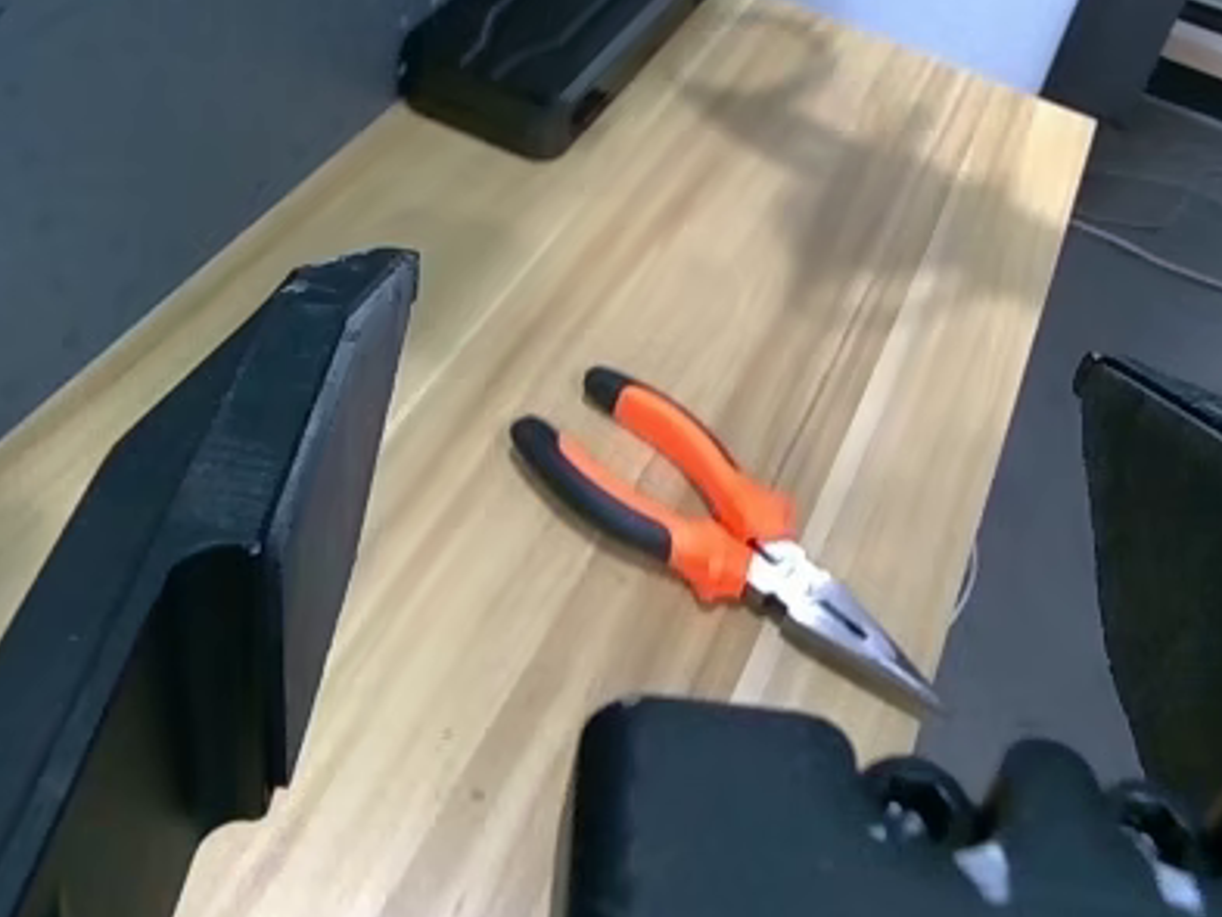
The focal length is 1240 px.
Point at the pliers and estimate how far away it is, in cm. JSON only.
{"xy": [735, 557], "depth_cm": 38.8}
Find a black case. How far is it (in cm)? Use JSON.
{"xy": [542, 38], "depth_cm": 54.0}
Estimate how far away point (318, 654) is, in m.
0.10
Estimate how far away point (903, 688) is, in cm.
37.2
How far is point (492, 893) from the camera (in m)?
0.31
